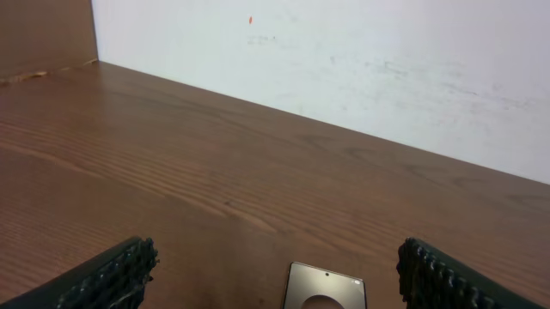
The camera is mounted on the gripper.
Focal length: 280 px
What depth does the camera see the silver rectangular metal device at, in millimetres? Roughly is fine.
266
